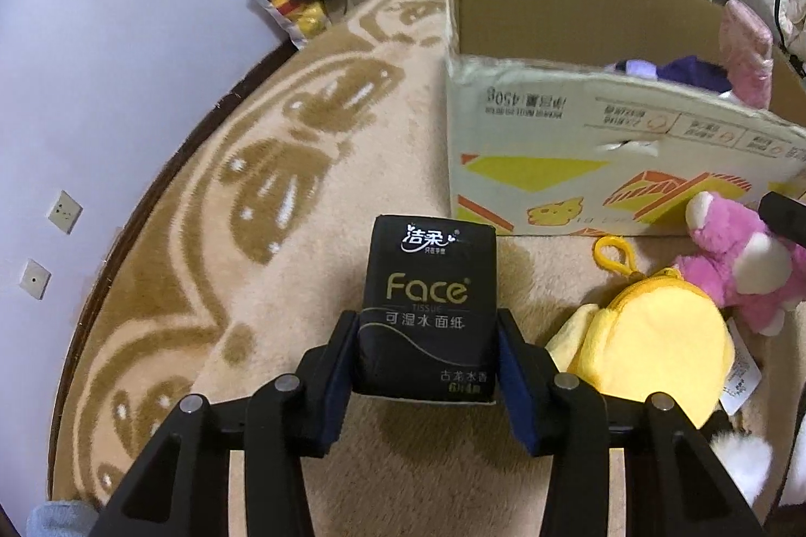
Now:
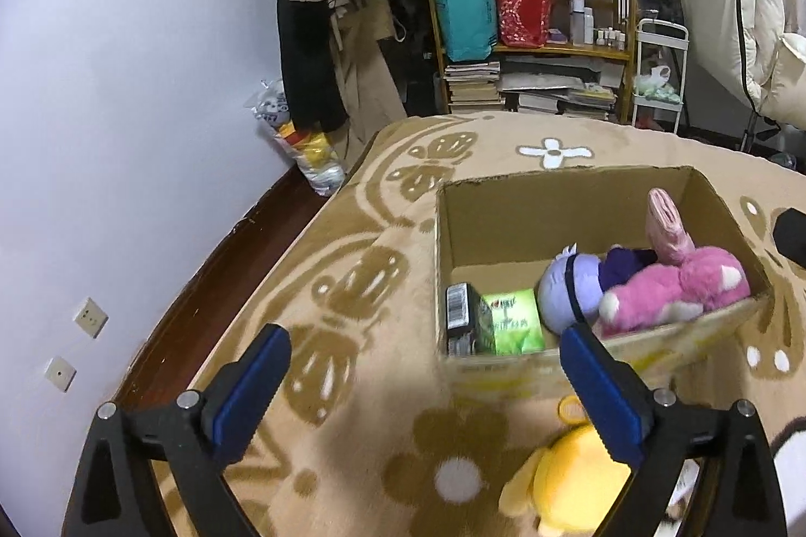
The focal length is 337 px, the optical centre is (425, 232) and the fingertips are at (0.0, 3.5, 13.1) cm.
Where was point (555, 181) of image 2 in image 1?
out of view
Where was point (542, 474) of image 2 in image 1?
[597, 340]
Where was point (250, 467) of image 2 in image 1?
[180, 330]
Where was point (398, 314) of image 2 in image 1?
[386, 119]
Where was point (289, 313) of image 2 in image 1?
[253, 131]
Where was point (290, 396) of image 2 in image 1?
[238, 227]
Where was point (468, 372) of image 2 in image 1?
[497, 111]
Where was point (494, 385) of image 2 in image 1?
[528, 169]
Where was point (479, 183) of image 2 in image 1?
out of view
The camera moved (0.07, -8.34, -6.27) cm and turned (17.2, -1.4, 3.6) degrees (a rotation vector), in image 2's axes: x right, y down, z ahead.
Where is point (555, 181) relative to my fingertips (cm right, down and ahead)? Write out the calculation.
Same point in image 1: out of view, so can't triangulate
Estimated depth ≈ 25.3 cm
Right of the camera ≈ 10.4 cm
Down from the camera ≈ -4.0 cm
Offset = (right, down, depth) - fingertips = (10.4, -4.0, 25.3) - (0.0, 3.5, 13.1) = (10.4, -7.5, 12.2) cm
Would closing now pinch that exact spot? no
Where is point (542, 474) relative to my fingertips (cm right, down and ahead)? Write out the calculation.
Same point in image 1: (597, 340)
Lens distortion: too large to triangulate
Estimated depth ≈ 16.0 cm
Right of the camera ≈ 7.3 cm
Down from the camera ≈ 15.1 cm
Offset = (right, down, depth) - fingertips = (7.3, 15.1, 16.0) - (0.0, 3.5, 13.1) = (7.3, 11.6, 2.9) cm
Would closing now pinch that exact spot? no
